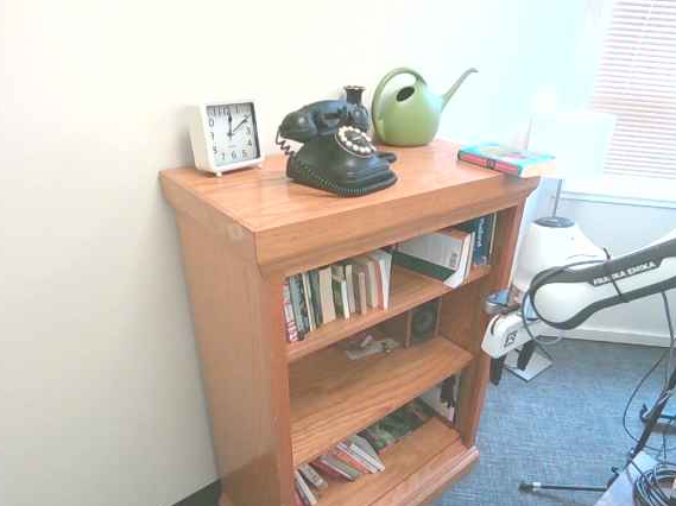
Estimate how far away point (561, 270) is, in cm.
71.9
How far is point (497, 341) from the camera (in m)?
0.86
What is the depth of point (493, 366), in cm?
93.9
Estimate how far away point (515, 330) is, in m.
0.88
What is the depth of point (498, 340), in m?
0.86
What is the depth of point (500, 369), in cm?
93.1
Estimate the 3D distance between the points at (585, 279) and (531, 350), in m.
0.33
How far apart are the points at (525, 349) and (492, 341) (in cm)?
16.1
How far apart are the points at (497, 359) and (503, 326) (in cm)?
10.1
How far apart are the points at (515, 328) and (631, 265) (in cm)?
26.6
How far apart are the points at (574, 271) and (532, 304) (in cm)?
8.2
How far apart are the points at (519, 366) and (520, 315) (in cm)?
18.4
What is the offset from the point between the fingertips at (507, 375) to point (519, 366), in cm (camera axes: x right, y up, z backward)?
3.1, 1.6, -2.0
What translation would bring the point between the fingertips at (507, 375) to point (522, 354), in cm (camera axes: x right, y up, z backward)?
3.2, 4.3, -0.6
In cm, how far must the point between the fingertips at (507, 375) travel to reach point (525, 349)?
6.5
